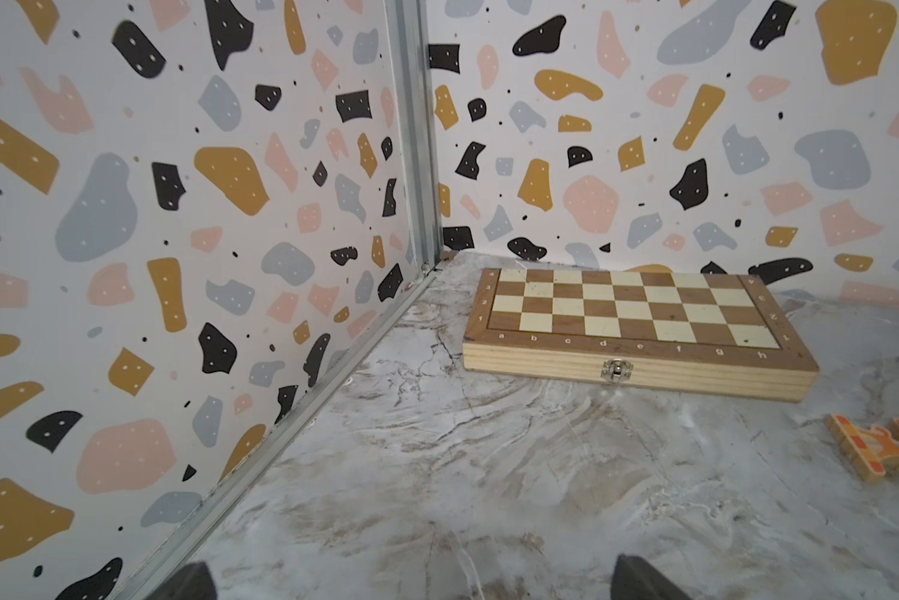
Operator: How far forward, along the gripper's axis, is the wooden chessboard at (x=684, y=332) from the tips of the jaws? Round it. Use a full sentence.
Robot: The along-axis distance from the fingertips to the wooden chessboard at (x=684, y=332) works out to 22 cm.
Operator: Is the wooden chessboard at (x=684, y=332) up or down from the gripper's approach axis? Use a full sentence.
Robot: For pointing at the wooden chessboard at (x=684, y=332), the required vertical shift in the gripper's own frame is down.
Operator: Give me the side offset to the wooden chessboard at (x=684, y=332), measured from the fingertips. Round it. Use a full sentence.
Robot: The horizontal offset in the image from the tool tip to the wooden chessboard at (x=684, y=332) is 21 cm right.
